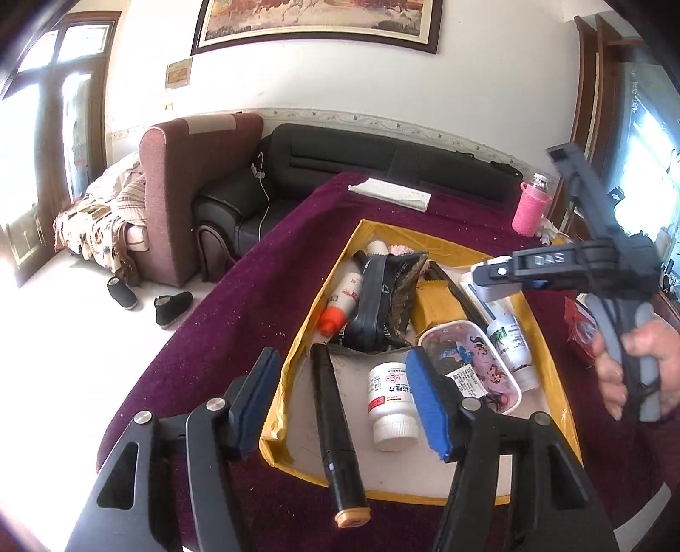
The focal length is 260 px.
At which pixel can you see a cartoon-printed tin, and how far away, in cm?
(472, 365), 17.3 cm

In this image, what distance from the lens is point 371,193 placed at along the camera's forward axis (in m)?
0.571

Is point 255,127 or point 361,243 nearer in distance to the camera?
point 361,243

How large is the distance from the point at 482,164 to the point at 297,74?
1384 millimetres

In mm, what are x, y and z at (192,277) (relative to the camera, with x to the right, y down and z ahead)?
(-872, -59, 1354)

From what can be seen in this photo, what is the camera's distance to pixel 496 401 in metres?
0.148

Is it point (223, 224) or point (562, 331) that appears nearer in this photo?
point (562, 331)

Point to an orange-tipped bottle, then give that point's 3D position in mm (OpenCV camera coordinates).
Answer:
[342, 302], at (1, 13, 222)

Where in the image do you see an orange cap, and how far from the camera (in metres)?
[331, 322], 0.208 metres

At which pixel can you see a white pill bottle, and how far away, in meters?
(389, 399), 0.144 meters

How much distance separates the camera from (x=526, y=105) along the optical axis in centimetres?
113.4

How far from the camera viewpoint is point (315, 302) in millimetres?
193

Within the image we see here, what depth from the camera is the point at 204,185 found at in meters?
1.157

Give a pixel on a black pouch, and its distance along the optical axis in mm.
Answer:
(374, 306), 195 mm

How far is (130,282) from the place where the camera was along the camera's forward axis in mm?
1176

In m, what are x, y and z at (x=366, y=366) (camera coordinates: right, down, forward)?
(0.020, 0.063, 0.199)

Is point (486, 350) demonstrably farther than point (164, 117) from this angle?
No

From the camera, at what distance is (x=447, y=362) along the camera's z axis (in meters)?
0.177

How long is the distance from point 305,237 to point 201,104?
6.757 feet

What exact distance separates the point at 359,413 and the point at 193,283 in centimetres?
146.3

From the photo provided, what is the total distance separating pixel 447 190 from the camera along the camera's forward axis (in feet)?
4.620

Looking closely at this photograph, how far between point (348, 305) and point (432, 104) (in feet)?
5.731

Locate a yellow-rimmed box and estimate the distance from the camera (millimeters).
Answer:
(438, 249), 338 millimeters
